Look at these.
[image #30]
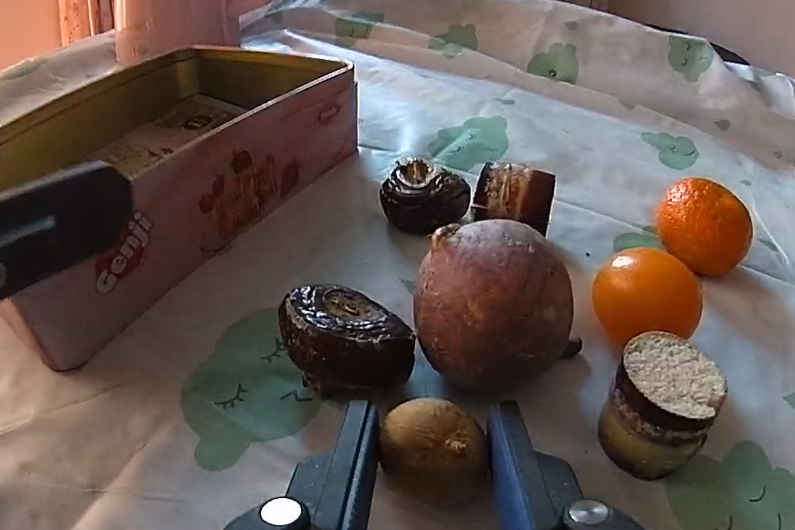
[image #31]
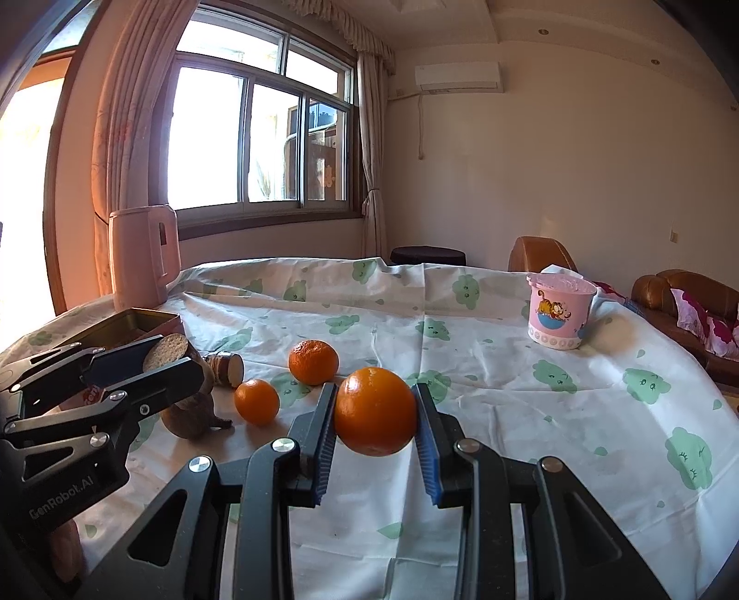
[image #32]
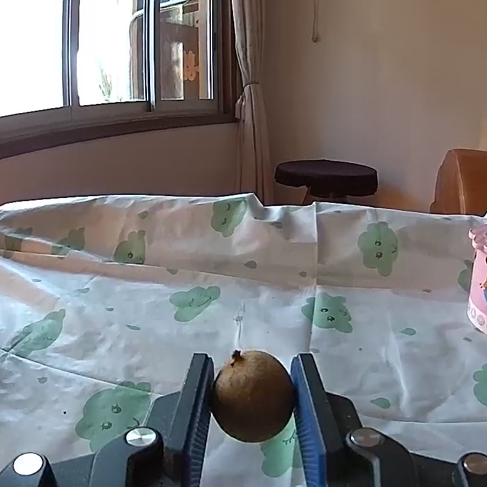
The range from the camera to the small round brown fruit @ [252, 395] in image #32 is 10.2 cm.
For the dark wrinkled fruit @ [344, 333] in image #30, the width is 3.7 cm.
